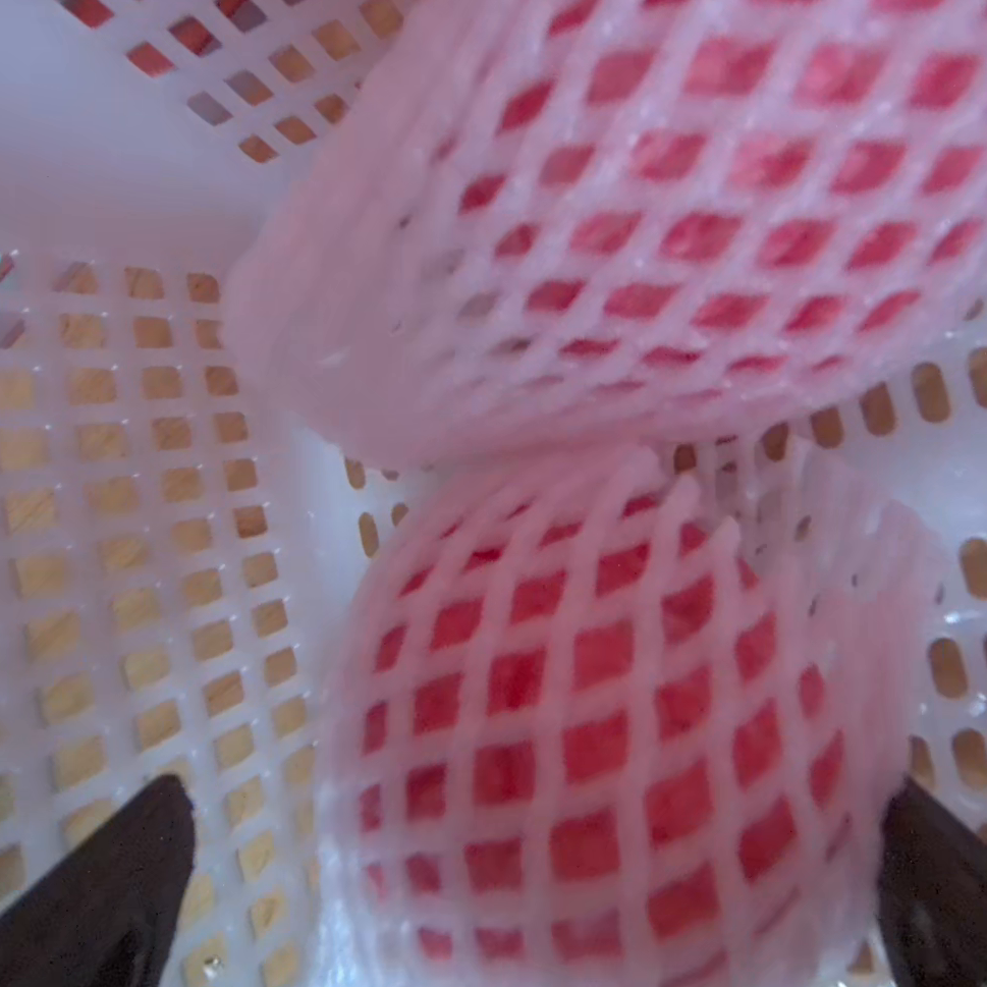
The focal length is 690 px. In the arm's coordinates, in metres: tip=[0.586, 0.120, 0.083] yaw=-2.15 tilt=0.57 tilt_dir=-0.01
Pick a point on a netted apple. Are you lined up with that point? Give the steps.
Netted apple: pixel (589, 753)
Spot straight below the gripper: (534, 809)
Offset right in the picture: about 0.010 m
Offset up in the picture: about 0.011 m
Picture right, in the arm's axes = (cos(yaw), sin(yaw)) = (cos(-2.15), sin(-2.15)) = (-0.547, -0.837)
Picture up, in the arm's axes = (-sin(yaw), cos(yaw)) = (0.837, -0.547)
Move = offset right * picture right + offset up * picture up = 0.010 * (-0.547, -0.837) + 0.011 * (0.837, -0.547) = (0.004, -0.014) m
Target = tip + move = (0.586, 0.120) + (0.004, -0.014) = (0.590, 0.106) m
Distance to move = sqrt(0.004^2 + (-0.014)^2) = 0.015 m
Lined up (within 0.02 m)? 0.015 < 0.02, so yes
